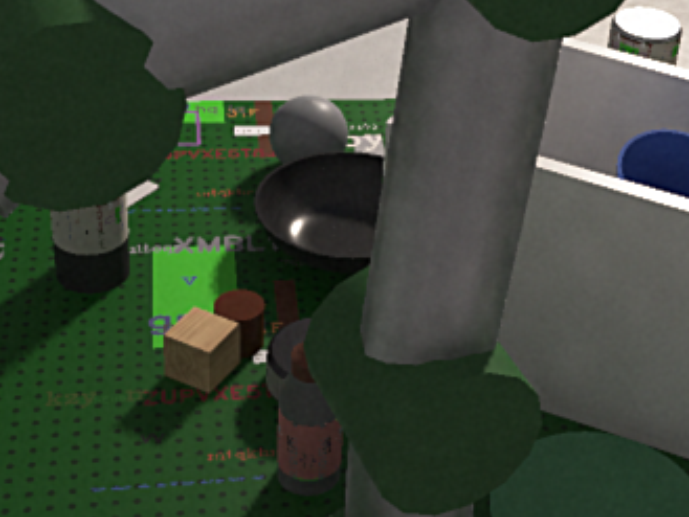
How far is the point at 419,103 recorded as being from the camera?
2.412 feet

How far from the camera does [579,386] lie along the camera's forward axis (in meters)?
1.111

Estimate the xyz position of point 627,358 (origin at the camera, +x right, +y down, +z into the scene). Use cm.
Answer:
(21.1, 7.6, 107.6)

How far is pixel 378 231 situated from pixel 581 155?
46.0 centimetres

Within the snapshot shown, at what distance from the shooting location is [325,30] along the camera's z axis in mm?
702

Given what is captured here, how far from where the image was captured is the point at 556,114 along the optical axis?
3.970 ft

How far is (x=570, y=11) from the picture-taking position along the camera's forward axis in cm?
67.9

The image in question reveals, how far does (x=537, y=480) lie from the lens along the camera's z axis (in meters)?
1.068

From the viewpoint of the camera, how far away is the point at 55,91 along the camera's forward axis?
0.701 meters

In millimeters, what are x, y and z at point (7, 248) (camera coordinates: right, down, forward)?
(-284, -10, 1291)

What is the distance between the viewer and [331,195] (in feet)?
4.434
